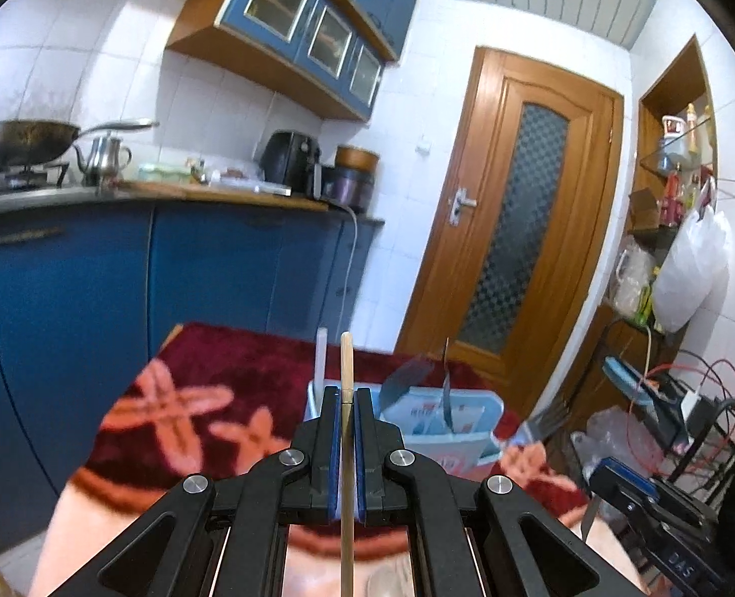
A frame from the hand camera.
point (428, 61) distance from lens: 1.3 m.
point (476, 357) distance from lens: 1.5 m.
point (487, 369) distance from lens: 1.5 m.
